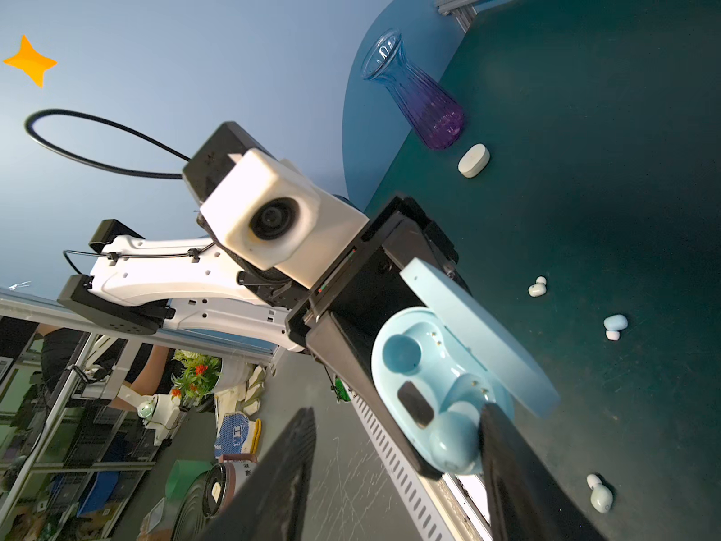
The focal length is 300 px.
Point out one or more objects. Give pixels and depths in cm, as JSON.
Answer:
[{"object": "earbud", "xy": [455, 444], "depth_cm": 9.2}, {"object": "case", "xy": [401, 355], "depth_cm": 11.6}]

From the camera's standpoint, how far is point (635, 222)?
33.3 centimetres

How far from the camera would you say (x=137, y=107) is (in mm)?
580

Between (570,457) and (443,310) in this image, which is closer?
(443,310)

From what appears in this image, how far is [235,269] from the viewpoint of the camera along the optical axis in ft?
1.02

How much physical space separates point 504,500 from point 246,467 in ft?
2.36

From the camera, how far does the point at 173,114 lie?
1.973 ft

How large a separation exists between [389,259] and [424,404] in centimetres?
7.5

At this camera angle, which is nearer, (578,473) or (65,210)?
(578,473)

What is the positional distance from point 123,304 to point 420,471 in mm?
386

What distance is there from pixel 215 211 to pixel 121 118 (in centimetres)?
64.7

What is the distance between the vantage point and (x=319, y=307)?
0.17 m

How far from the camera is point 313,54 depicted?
64.7 cm

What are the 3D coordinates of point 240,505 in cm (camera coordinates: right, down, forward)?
(-2.6, 4.9, 7.3)

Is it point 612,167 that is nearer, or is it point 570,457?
point 570,457

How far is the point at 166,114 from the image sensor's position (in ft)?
1.96

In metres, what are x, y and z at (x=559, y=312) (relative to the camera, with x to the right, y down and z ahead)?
(0.253, 0.049, 0.367)

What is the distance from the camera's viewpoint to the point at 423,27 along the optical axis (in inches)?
27.85
